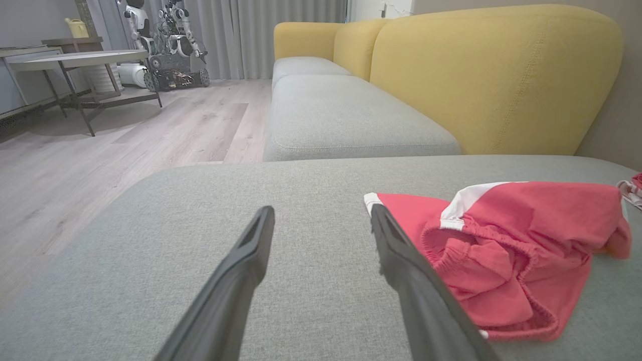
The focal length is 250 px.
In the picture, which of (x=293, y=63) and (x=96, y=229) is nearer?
(x=96, y=229)

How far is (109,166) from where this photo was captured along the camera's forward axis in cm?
120.4

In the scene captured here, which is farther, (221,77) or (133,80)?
(221,77)

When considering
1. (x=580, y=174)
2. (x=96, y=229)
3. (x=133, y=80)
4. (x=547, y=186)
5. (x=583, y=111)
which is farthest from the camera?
(x=133, y=80)

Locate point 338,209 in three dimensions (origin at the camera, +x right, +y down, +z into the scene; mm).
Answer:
(24, 24, 328)

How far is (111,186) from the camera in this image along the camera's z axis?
105.2 centimetres

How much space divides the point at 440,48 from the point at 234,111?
169.8cm

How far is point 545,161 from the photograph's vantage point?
0.497 m

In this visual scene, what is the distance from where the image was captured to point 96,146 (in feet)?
4.602

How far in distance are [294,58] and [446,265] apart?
262.8 centimetres

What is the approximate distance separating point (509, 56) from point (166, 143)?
1.647 metres

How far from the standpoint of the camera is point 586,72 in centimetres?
54.3

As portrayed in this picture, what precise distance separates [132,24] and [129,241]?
3.583 metres

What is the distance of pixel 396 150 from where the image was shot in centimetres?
65.0

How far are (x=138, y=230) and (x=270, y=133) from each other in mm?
488

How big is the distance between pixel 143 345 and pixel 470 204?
1.096ft

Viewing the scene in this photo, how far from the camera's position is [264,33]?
3216mm

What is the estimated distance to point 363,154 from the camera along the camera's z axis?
2.110 ft

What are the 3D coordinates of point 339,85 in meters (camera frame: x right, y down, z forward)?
(0.088, -0.501, 1.159)

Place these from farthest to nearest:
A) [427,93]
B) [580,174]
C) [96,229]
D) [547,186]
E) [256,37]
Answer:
[256,37], [427,93], [580,174], [96,229], [547,186]

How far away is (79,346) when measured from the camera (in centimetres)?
18.9

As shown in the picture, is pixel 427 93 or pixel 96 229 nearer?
pixel 96 229

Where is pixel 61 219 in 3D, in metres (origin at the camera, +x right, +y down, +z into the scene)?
(-0.964, 0.106, 0.863)
